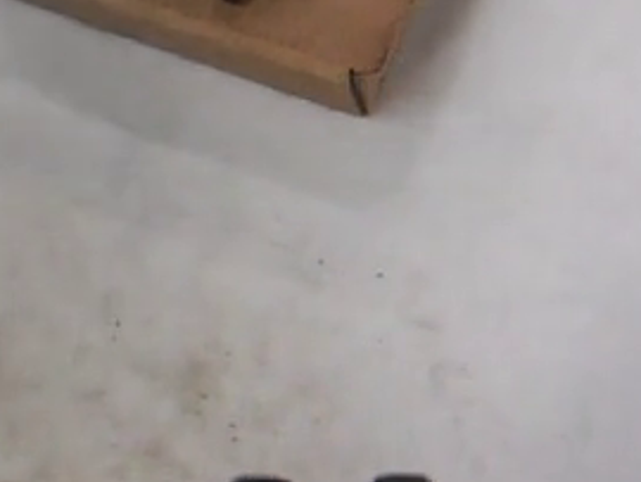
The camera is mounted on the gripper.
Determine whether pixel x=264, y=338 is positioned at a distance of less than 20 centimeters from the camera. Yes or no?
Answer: no
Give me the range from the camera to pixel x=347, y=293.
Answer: 36.1 centimeters
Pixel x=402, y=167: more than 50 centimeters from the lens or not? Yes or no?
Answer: no
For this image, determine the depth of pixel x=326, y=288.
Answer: 36.2 centimeters
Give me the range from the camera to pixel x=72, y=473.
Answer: 35.9 centimeters
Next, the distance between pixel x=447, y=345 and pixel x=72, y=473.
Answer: 12.1 centimeters
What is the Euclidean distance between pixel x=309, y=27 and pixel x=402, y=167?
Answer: 5.6 centimeters
